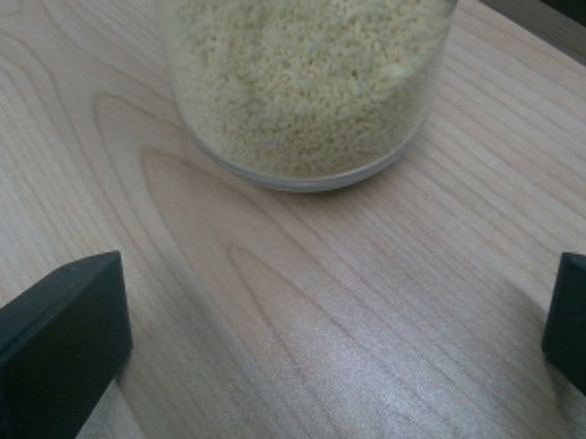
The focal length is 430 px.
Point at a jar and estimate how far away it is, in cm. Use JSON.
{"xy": [304, 90], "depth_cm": 9.2}
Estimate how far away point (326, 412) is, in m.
0.098
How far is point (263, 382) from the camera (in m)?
0.101
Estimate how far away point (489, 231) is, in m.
0.120
